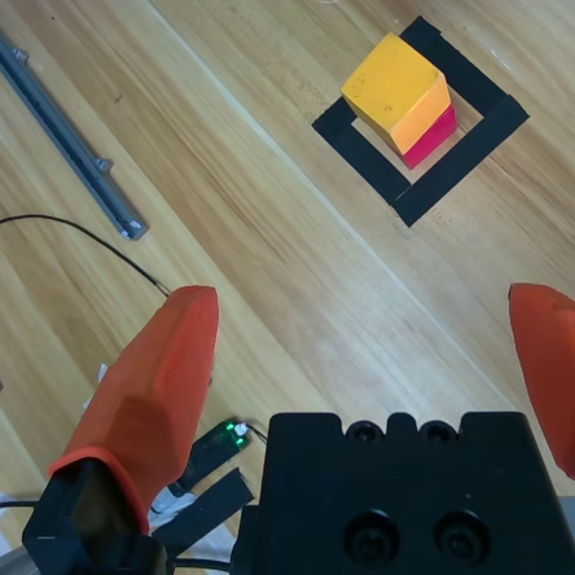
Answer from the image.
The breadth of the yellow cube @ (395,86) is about 5 centimeters.
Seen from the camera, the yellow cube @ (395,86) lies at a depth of 26 centimeters.
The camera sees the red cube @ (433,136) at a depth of 31 centimeters.
